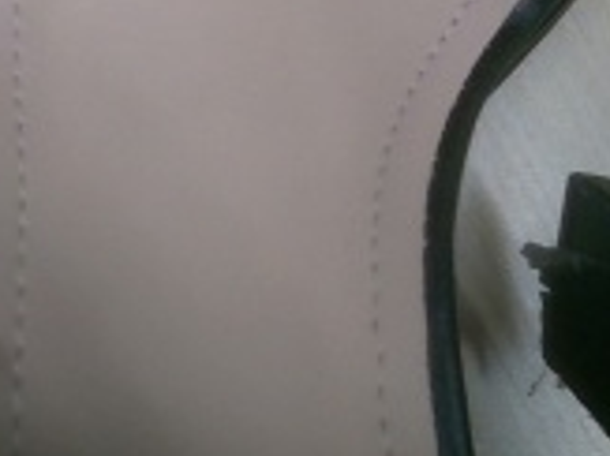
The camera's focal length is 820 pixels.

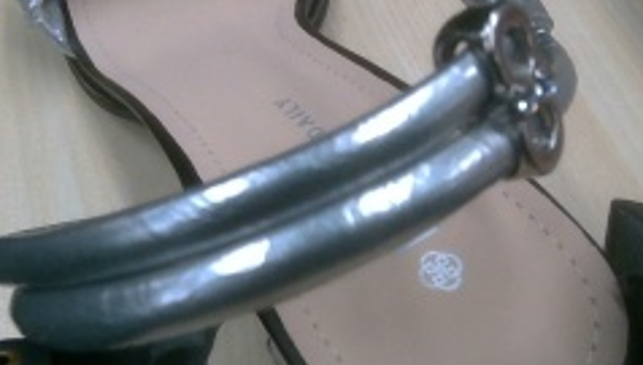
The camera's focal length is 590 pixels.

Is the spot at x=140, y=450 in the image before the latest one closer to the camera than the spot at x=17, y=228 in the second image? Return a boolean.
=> True
